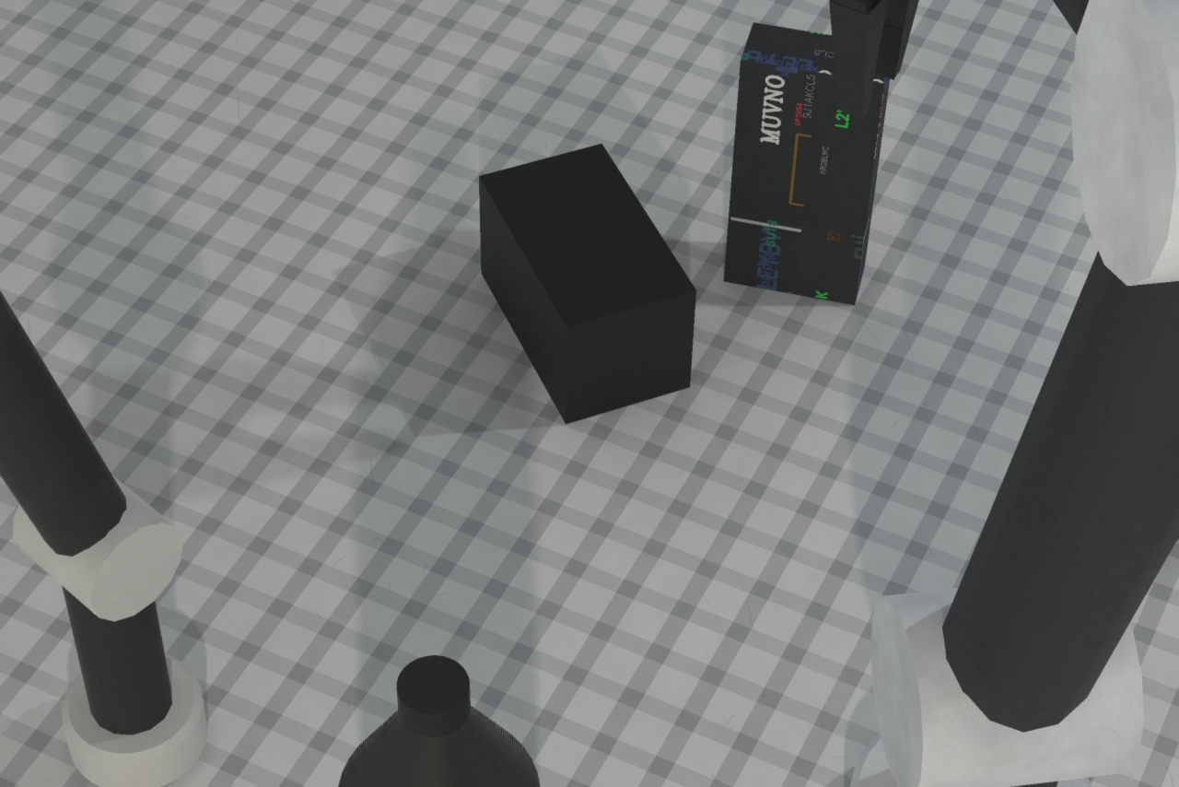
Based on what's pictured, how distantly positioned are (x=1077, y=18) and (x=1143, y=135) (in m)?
0.119

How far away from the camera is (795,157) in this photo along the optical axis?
1513 mm

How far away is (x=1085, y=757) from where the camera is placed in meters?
1.175

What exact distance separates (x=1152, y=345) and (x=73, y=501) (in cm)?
53.6

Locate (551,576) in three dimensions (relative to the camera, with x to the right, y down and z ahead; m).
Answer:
(-0.023, 0.108, 1.431)

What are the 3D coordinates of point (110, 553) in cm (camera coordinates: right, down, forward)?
(-23.4, 7.8, 118.2)

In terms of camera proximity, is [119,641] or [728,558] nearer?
[119,641]

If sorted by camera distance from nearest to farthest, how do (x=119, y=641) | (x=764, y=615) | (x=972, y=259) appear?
(x=119, y=641)
(x=764, y=615)
(x=972, y=259)

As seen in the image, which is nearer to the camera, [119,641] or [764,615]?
[119,641]

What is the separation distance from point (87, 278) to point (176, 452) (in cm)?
17.2

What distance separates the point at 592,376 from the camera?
1492 mm

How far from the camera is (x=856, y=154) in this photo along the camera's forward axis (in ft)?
4.919

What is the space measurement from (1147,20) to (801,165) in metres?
0.756

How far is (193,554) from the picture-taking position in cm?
143.8

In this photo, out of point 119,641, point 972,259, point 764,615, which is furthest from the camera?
point 972,259

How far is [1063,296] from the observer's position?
1.601m

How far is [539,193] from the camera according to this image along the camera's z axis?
1532 mm

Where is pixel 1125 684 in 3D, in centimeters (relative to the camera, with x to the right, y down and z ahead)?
(25.7, 14.0, 116.3)

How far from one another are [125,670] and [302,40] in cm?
65.0

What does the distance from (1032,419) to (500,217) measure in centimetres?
59.8

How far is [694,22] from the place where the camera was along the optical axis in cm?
179.6

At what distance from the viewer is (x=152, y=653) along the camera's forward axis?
127.2 centimetres

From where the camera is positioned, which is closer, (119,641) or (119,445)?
(119,641)
